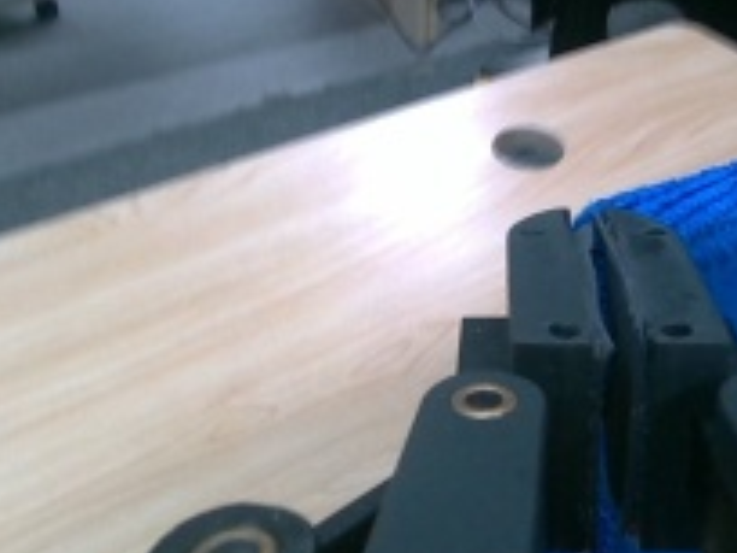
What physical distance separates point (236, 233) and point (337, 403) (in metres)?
0.136

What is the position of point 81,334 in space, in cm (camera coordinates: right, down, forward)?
(-13.7, 2.7, 41.6)

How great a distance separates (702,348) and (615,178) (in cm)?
44.6

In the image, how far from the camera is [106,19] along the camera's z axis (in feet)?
6.188

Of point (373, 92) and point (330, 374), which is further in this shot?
point (373, 92)

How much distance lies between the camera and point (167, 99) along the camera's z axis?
1649 mm

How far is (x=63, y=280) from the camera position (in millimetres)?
444

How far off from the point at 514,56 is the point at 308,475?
5.206ft

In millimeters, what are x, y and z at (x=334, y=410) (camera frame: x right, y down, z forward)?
(-14, 62, 376)

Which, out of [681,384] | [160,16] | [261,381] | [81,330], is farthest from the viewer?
[160,16]

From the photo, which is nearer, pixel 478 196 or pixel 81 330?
pixel 81 330

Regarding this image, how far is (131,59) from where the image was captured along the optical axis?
175.5 cm

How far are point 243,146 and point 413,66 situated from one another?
1.485 feet

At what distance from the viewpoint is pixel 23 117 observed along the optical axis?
5.260 feet

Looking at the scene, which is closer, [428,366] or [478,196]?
[428,366]

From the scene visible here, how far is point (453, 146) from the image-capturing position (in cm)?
52.3

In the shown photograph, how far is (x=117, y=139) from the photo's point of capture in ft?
5.077

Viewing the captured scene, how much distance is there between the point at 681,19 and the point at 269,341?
1.470 metres

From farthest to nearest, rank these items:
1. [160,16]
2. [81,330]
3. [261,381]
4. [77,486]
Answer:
[160,16]
[81,330]
[261,381]
[77,486]

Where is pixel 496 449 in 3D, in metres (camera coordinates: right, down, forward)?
(0.011, 0.015, 0.066)

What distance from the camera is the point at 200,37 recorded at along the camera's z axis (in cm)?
182.8

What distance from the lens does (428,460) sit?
0.215ft

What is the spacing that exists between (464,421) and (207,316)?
14.25 inches
